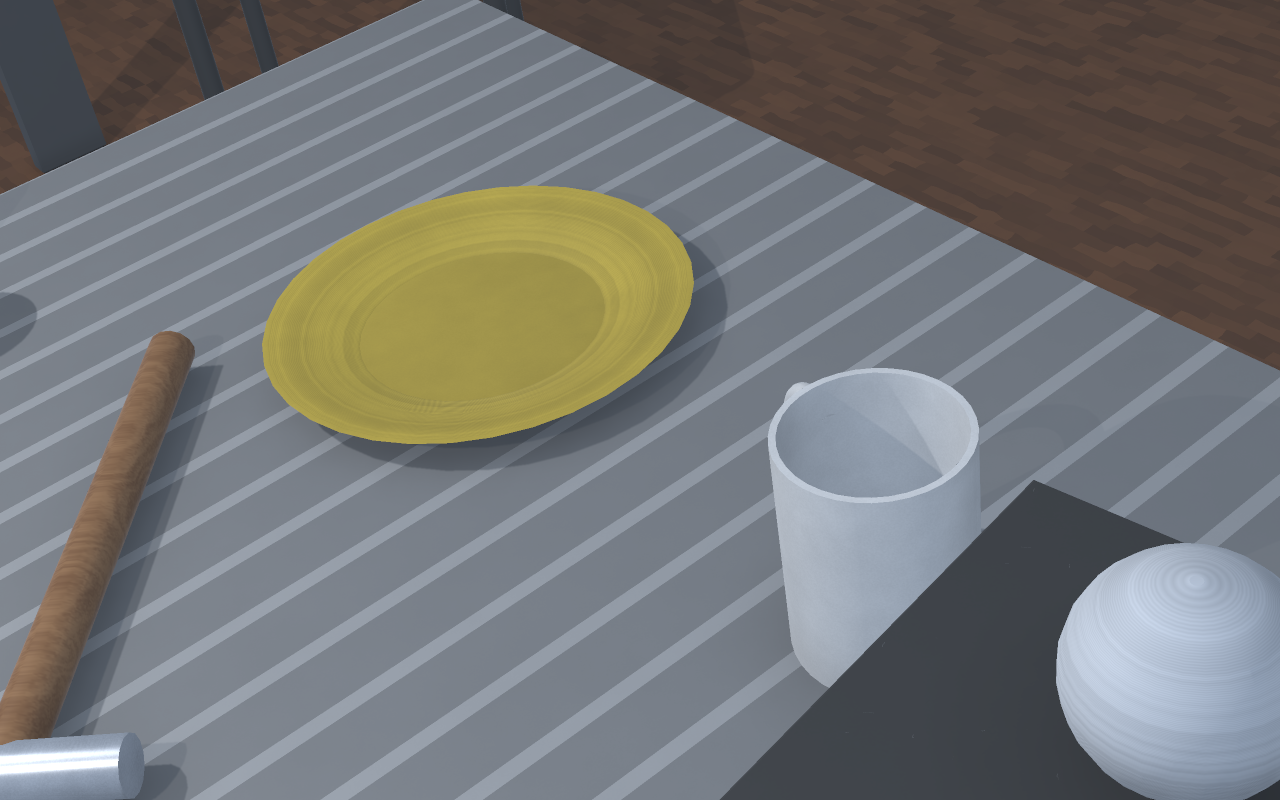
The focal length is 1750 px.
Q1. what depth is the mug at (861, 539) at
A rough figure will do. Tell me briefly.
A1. Maybe 65 cm.

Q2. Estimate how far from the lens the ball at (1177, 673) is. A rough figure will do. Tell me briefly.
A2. That's 36 cm.

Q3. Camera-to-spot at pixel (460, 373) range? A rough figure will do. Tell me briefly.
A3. Roughly 91 cm from the viewpoint.

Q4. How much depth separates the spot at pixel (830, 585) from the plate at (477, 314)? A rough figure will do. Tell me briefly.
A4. by 28 cm

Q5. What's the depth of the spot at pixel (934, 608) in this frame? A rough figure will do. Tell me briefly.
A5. Approximately 45 cm.

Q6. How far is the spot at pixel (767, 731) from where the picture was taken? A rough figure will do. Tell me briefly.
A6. The spot at pixel (767, 731) sits about 70 cm away.

